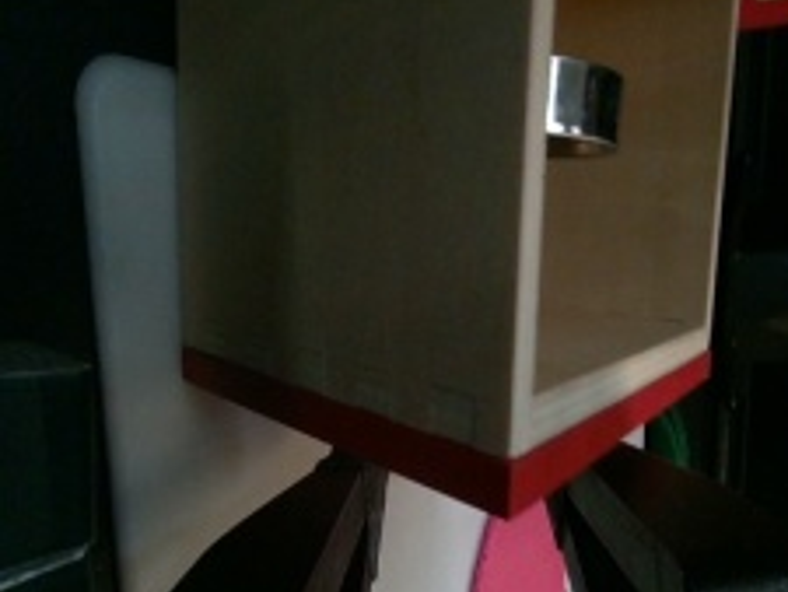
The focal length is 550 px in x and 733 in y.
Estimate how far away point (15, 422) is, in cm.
6.7
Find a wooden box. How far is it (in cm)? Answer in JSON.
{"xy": [386, 260], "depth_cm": 7.6}
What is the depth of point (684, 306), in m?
0.134
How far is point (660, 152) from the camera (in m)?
0.136
